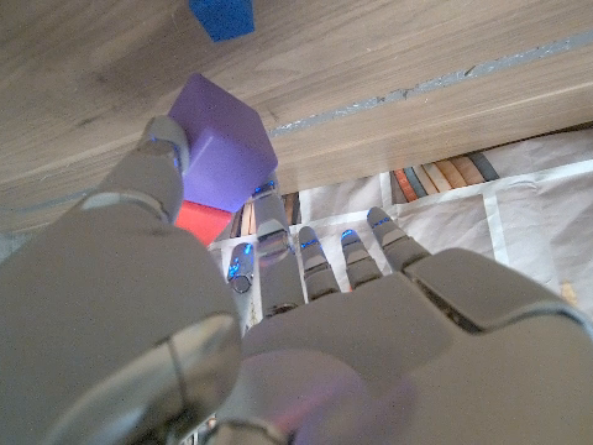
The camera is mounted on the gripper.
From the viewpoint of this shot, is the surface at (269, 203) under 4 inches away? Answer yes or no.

No

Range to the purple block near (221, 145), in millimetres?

127 millimetres

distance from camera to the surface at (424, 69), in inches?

9.6 inches

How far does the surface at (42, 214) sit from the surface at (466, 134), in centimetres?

74.8 centimetres

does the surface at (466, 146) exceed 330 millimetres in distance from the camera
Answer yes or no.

Yes

